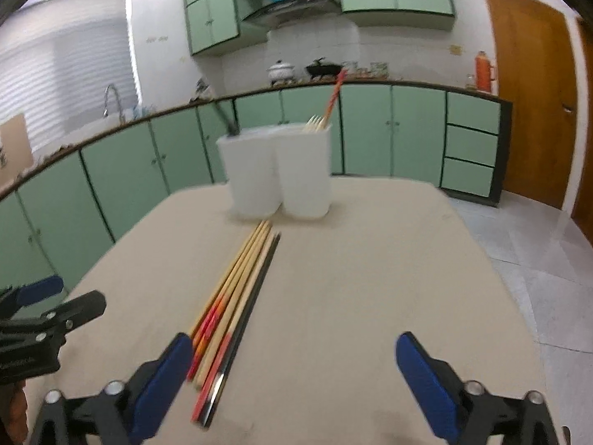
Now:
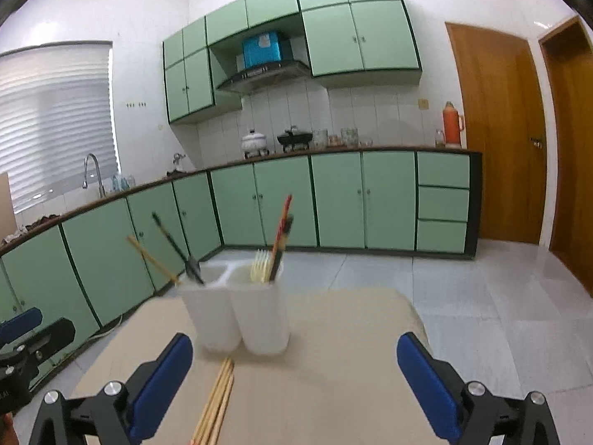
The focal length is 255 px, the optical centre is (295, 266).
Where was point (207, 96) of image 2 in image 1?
[232, 28]
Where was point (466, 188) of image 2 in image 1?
[495, 134]
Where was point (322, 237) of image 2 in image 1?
[347, 165]
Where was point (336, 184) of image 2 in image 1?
[364, 113]
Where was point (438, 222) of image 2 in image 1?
[465, 162]
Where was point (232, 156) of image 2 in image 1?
[258, 85]
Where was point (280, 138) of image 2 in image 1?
[308, 67]
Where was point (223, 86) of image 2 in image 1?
[249, 19]
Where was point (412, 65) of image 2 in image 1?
[446, 10]
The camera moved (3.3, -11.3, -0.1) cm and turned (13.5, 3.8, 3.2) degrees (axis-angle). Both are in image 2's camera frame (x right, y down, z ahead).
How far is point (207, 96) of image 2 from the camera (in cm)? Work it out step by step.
Same point in image 1: (232, 28)
Lens distortion: too large to triangulate
Depth ≈ 178.7 cm
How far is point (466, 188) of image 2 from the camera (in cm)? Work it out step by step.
Same point in image 1: (495, 134)
Lens distortion: too large to triangulate
Depth ≈ 132.3 cm
